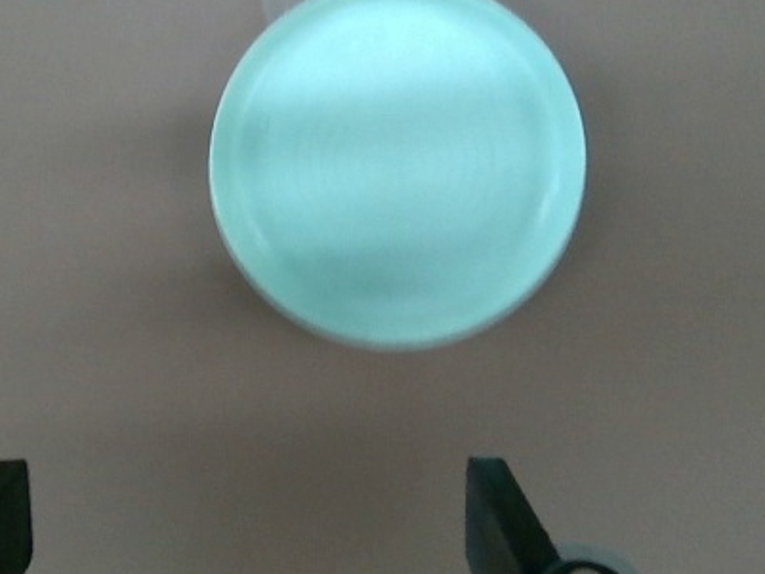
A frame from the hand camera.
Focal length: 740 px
<question>Along the approach direction, how far is the green plate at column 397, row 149 past the fingertips in cm? Tell me briefly.</question>
<answer>Around 21.6 cm to go.</answer>
<question>Would you say the green plate is left or right of the gripper? Tell me briefly.</question>
<answer>Confirmed: right.</answer>
<question>The green plate: how far above or below the gripper axis, as the wrist camera sees it in cm? Answer in a sentence.</question>
<answer>I'd say 6.7 cm up.</answer>
